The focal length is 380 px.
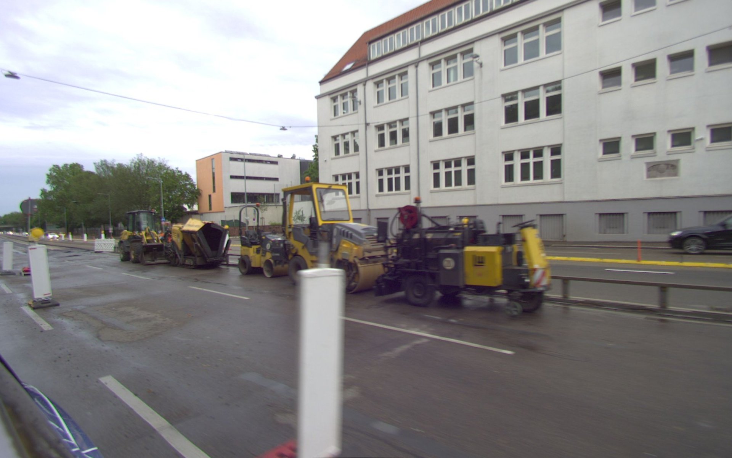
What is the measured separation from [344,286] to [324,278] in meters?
1.96

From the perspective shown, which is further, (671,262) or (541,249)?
(671,262)

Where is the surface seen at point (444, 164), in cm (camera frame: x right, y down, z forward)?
(640, -465, 2898)

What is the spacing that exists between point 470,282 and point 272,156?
70.0 metres

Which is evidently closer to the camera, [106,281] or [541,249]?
[541,249]

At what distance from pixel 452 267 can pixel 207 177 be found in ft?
235

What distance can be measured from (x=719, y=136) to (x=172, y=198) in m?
73.5

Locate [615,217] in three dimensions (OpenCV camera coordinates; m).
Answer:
(14.41, -0.56, 21.47)

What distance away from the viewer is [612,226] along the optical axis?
70.9ft

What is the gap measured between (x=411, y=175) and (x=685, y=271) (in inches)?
871

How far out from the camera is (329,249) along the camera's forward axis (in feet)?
32.5

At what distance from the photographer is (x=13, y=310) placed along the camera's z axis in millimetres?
7447

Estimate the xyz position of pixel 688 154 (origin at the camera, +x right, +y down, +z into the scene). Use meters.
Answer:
(16.48, -3.59, 19.10)

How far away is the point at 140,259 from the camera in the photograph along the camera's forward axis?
59.9 feet

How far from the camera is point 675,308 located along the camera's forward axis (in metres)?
6.27

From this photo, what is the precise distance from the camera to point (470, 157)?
90.1 ft

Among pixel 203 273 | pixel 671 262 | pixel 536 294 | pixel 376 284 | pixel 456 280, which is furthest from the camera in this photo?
pixel 203 273

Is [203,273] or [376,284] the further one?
[203,273]

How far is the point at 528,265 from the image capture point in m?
6.38

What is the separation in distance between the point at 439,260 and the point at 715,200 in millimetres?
19674

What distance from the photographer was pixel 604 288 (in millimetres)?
8357

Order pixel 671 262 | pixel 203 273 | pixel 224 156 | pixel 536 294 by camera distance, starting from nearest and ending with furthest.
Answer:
pixel 536 294 < pixel 671 262 < pixel 203 273 < pixel 224 156

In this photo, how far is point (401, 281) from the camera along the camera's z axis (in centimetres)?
759
